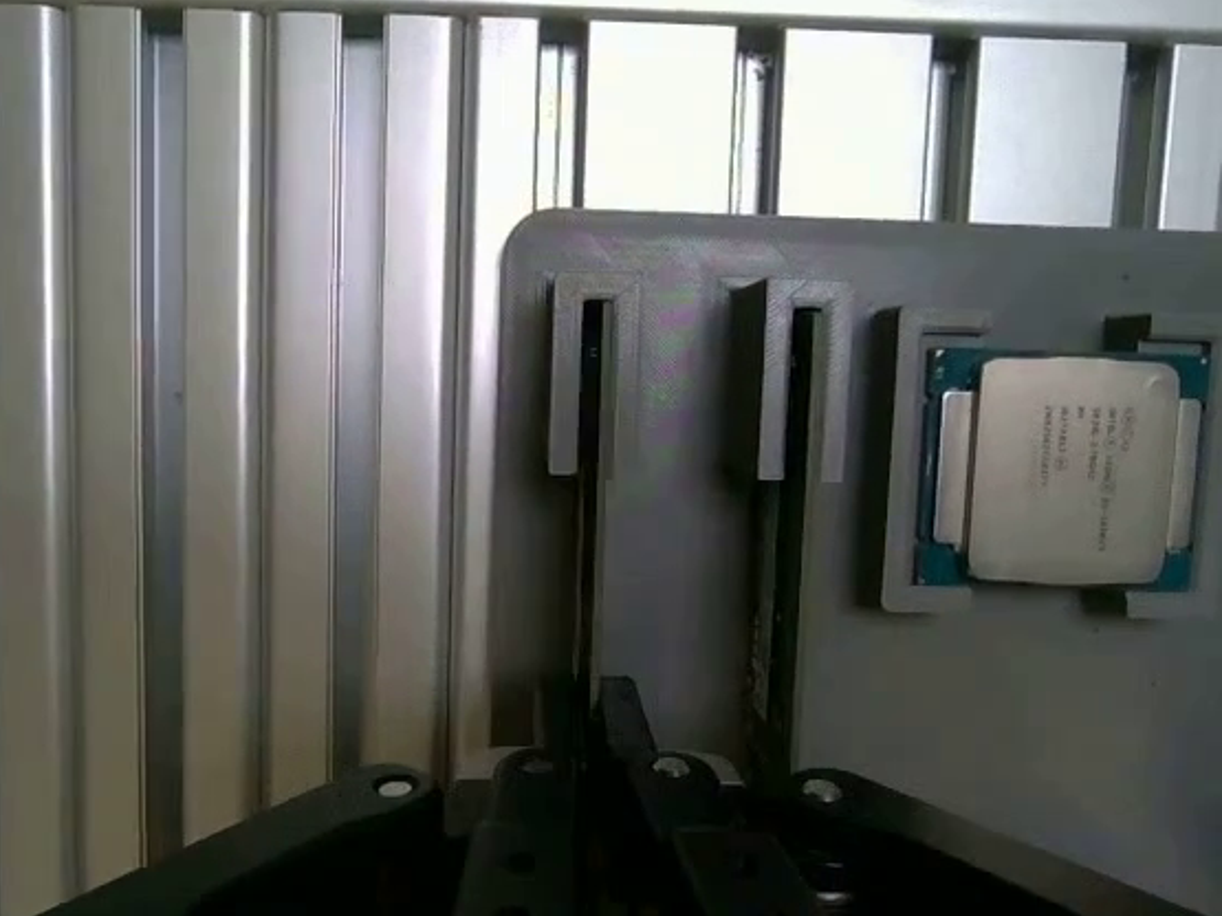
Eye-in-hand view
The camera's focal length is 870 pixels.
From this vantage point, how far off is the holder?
That's 17.3 cm.
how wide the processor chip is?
5.2 cm, roughly.
